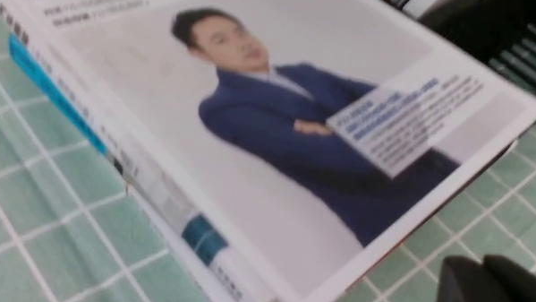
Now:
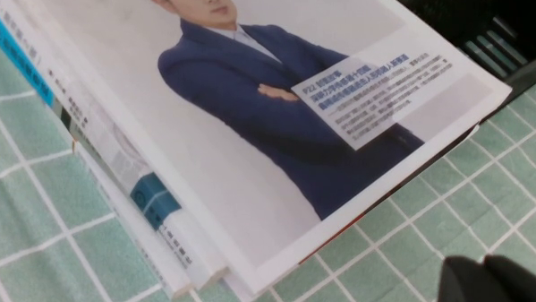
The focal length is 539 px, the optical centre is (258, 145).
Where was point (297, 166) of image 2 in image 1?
[335, 197]
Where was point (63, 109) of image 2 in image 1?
[115, 160]
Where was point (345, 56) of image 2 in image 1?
[376, 86]
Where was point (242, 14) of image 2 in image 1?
[273, 55]
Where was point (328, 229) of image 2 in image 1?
[371, 256]
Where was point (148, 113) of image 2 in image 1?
[193, 158]
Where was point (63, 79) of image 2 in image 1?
[115, 134]
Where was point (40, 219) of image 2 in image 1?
[102, 260]
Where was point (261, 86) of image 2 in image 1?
[297, 122]
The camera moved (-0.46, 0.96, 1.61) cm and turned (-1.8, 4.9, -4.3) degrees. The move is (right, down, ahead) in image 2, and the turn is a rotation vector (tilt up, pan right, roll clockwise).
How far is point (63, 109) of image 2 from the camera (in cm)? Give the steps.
In image 1: (115, 160)
Lens distortion: small
Corrected for the turn = (115, 160) rotated by (1.8, -4.9, 4.3) degrees = (64, 130)
Disparity in y = 130 − 109 = 21 px
Pixels from centre = 130 − 145 = -15 px
Depth = (focal length × move down − pixels from centre × move ahead) / disparity = (539 × 0.96 − (-15) × 1.61) / 21 = (517.44 − (-24.15)) / 21 = 541.59 / 21 = 25.8 cm
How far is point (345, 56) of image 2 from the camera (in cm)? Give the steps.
In image 1: (376, 86)
Lens distortion: small
Corrected for the turn = (376, 86) rotated by (1.8, -4.9, 4.3) degrees = (333, 77)
Disparity in y = 77 − 56 = 21 px
Pixels from centre = 77 − 145 = -68 px
Depth = (focal length × move down − pixels from centre × move ahead) / disparity = (539 × 0.96 − (-68) × 1.61) / 21 = (517.44 − (-109.48)) / 21 = 626.92 / 21 = 29.9 cm
